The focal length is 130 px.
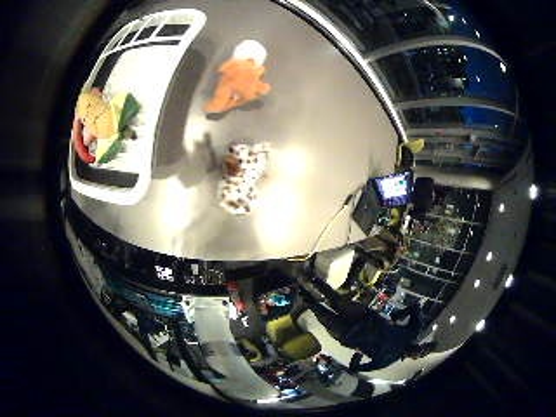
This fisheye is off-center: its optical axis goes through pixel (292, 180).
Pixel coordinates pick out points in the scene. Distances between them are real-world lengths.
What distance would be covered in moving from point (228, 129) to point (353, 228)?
74.4 centimetres

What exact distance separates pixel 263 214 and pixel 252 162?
17.3 centimetres

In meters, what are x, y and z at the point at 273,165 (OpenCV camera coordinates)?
(-0.057, -0.023, 0.361)

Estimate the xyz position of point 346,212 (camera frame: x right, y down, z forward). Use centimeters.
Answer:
(25.6, 18.9, 59.4)

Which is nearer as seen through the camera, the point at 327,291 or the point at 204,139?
the point at 204,139

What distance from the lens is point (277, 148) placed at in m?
0.36

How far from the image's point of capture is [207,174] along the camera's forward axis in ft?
0.88

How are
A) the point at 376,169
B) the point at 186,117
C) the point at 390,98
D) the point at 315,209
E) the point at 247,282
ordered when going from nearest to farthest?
the point at 186,117 → the point at 315,209 → the point at 376,169 → the point at 247,282 → the point at 390,98

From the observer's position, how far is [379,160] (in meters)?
0.77

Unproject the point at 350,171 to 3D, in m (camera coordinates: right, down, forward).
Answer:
(0.260, -0.014, 0.575)

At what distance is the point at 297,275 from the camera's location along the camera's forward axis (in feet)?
4.33

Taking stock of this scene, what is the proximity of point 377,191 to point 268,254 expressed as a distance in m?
0.74

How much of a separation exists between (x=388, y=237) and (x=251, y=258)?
1665 millimetres

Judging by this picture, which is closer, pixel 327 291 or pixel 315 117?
pixel 315 117

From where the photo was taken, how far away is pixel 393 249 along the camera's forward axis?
1.14 m

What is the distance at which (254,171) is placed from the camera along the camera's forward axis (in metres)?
0.26

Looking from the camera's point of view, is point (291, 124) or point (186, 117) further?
point (291, 124)

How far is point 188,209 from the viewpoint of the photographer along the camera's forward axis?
246 mm

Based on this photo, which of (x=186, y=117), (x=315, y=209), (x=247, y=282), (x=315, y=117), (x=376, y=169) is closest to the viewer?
(x=186, y=117)

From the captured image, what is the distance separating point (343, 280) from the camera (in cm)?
138.3

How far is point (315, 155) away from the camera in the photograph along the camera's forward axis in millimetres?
444

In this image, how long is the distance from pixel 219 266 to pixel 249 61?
1.29m

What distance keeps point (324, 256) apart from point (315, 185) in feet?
4.19
